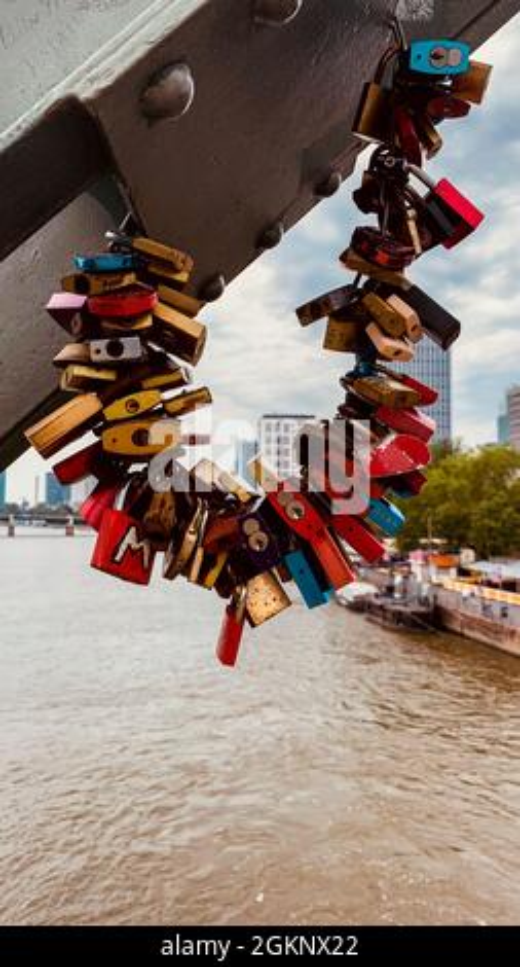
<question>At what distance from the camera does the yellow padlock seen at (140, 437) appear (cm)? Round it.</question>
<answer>65 cm</answer>
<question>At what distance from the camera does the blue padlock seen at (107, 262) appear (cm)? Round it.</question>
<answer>64 cm</answer>
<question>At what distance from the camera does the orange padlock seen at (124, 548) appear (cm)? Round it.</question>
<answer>66 cm</answer>
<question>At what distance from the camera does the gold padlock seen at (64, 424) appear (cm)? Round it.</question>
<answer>65 cm</answer>
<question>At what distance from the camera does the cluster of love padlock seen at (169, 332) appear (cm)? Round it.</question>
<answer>67 cm</answer>
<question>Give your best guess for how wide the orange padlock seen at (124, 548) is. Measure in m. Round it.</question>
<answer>0.04 m</answer>
